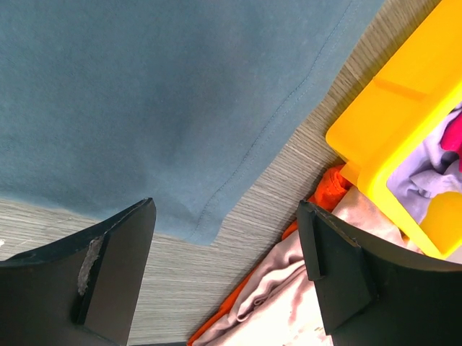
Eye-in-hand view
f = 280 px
Hit the yellow bin at pixel <416, 89> from its right side, as seen in the image: would it move toward the picture's middle?
Yes

Is the pixel column number of the yellow bin at pixel <416, 89> higher than that of the image's centre column?
Yes

